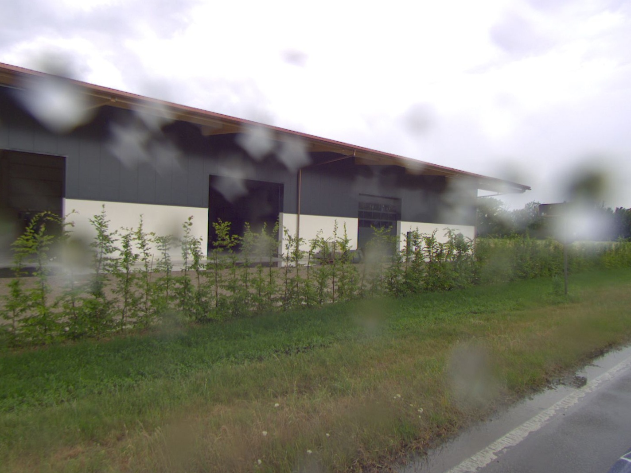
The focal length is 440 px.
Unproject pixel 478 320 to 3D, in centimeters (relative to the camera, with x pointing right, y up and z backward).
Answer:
(327, -163, -915)

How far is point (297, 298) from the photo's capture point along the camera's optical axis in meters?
9.39

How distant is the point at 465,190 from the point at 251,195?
24951 mm

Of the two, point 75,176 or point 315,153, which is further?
point 315,153

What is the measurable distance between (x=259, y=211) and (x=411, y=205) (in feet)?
71.1

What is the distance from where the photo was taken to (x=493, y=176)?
135 ft

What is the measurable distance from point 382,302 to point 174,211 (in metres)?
17.1

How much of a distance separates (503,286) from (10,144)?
20954 mm

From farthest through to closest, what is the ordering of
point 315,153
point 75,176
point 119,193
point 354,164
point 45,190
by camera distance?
point 45,190
point 354,164
point 315,153
point 119,193
point 75,176

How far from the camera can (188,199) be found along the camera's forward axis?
25.1 metres

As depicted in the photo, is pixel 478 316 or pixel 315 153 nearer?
pixel 478 316

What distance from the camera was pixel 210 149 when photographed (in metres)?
26.1

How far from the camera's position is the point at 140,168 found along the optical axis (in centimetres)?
2304

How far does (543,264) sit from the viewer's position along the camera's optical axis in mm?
19300

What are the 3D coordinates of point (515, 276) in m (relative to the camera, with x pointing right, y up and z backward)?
(7.38, -1.42, -17.00)

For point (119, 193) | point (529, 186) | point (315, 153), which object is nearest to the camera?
point (119, 193)

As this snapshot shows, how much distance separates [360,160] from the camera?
1385 inches

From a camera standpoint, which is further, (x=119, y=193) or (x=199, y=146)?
(x=199, y=146)

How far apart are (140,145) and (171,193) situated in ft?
9.82

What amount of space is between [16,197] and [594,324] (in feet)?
141

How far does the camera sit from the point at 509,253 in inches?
645

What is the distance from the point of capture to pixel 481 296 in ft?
42.9

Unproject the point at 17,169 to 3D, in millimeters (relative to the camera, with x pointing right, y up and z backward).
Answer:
(-26385, 5705, -37018)
